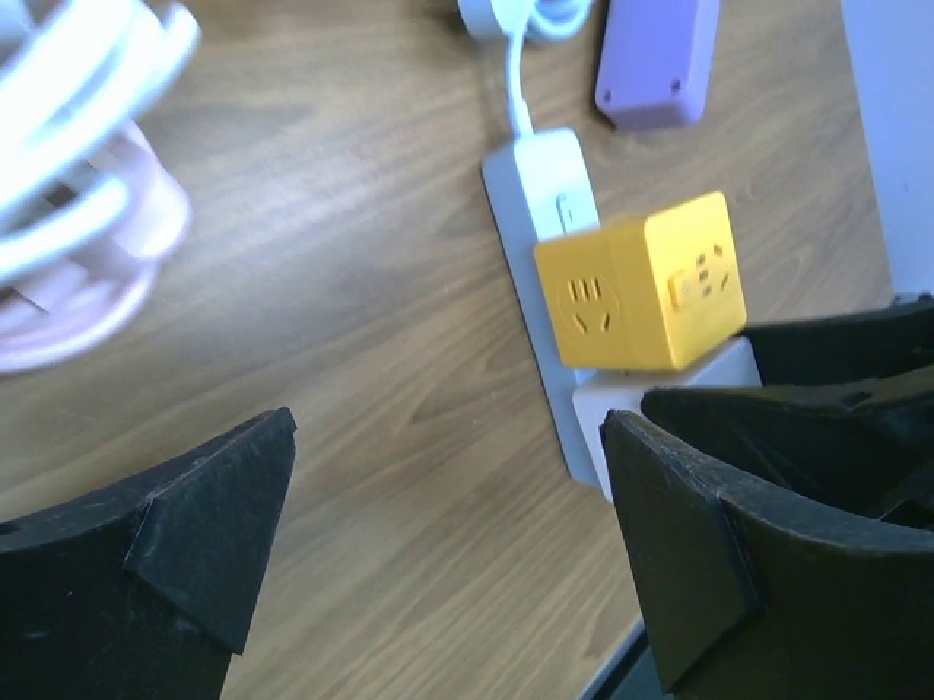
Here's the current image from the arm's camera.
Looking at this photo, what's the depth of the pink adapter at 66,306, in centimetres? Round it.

16 cm

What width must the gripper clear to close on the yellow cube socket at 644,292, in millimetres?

80 mm

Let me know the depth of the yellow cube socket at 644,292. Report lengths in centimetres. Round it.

21 cm

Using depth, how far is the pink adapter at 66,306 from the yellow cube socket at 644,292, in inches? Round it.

7 in

